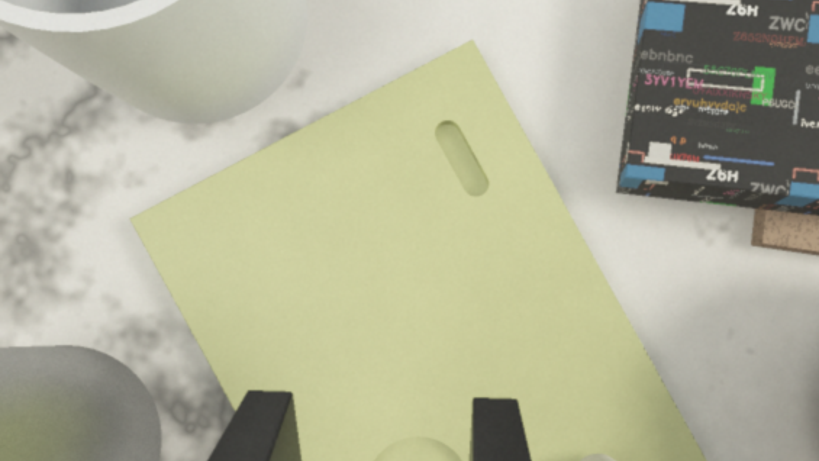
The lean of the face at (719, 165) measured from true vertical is 81 deg.
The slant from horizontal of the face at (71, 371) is 89 deg.
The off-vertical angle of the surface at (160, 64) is 1 deg.
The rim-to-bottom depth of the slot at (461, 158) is 0.006 meters.
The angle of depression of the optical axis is 82 deg.
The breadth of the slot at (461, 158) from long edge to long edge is 0.010 meters.
